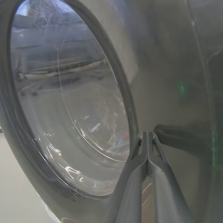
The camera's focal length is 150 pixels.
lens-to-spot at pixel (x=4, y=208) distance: 65.5 centimetres
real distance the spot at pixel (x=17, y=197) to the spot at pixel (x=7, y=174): 21.2 centimetres
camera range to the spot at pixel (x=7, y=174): 86.2 centimetres
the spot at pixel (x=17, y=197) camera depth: 69.8 centimetres
